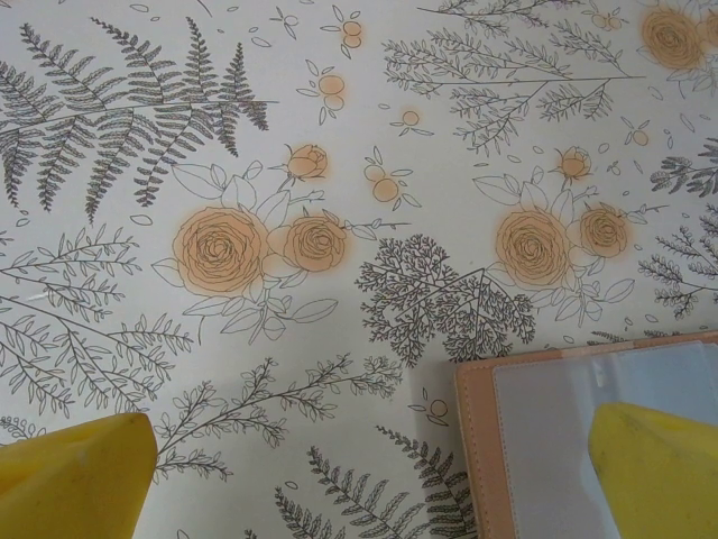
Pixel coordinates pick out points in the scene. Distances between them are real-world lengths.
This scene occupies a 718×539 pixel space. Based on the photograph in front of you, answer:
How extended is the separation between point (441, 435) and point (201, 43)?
8.50 inches

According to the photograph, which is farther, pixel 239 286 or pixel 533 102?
pixel 533 102

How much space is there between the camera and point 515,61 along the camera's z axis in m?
0.241

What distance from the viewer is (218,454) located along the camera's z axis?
0.562 feet

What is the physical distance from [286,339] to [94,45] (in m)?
0.166

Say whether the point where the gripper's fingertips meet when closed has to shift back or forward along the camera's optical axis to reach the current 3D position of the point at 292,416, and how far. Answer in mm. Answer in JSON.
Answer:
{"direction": "forward", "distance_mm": 85}

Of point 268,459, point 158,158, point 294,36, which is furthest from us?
point 294,36

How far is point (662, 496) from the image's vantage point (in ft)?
0.237

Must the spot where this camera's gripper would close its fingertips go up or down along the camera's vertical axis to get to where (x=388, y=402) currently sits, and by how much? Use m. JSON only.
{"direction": "down", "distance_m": 0.022}

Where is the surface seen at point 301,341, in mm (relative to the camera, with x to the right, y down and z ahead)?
(-26, 31, 187)

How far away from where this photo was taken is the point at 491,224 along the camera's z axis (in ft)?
0.704

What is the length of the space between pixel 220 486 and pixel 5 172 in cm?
15.9

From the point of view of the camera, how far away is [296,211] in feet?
0.657

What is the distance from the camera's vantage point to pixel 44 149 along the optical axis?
0.189 metres

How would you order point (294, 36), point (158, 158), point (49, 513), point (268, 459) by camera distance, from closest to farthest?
point (49, 513) < point (268, 459) < point (158, 158) < point (294, 36)

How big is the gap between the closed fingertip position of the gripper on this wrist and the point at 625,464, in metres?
0.050

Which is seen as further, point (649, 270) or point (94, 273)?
point (649, 270)

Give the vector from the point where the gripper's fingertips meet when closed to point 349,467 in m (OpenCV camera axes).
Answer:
(-0.007, 0.046, 0.084)

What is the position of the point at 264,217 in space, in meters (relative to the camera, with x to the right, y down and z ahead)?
(-0.044, -0.024, 0.197)

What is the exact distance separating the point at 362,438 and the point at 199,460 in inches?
2.57

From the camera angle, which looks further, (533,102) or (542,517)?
(533,102)

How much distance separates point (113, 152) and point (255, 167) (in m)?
0.062

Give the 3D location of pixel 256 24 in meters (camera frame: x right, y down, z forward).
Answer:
(-0.054, -0.125, 0.220)

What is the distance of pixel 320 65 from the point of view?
8.68 inches

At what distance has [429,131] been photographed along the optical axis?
0.726 ft

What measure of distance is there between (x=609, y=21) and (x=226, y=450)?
312mm

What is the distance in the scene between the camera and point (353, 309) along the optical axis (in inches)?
7.63
